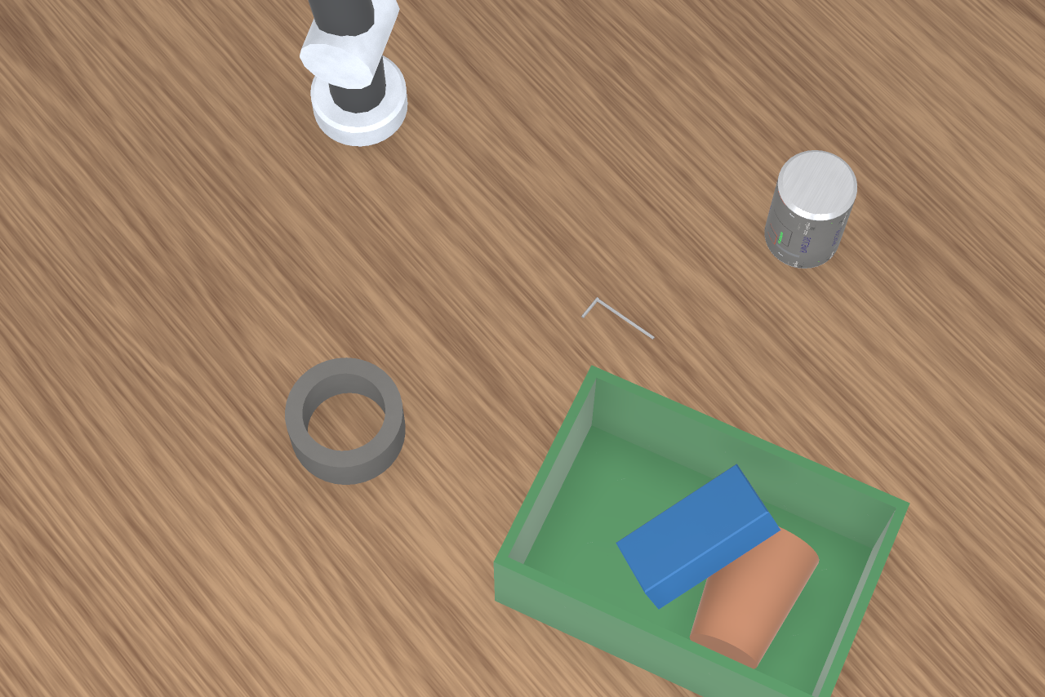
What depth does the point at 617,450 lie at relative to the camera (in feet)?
5.771

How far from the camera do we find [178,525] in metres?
1.731

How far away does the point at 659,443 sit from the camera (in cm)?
173.2

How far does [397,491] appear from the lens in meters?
1.745

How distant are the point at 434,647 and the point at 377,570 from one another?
0.294 feet

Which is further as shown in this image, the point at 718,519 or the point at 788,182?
the point at 788,182

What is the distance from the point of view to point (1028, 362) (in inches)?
70.83

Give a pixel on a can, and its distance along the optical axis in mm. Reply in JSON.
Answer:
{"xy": [810, 208], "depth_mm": 1740}

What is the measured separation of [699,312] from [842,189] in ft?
0.600

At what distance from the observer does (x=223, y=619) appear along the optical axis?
169.6 cm

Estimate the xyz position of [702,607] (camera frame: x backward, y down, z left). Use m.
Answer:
(-1.638, 0.225, -0.156)

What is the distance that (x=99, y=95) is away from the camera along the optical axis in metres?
1.912

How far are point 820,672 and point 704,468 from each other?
0.692ft

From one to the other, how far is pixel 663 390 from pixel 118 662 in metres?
0.559

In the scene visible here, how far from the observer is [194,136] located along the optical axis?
6.212 ft

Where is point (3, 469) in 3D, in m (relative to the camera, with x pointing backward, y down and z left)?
(-1.752, 0.113, 0.482)

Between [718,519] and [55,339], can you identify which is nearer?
[718,519]

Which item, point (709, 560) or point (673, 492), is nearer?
point (709, 560)
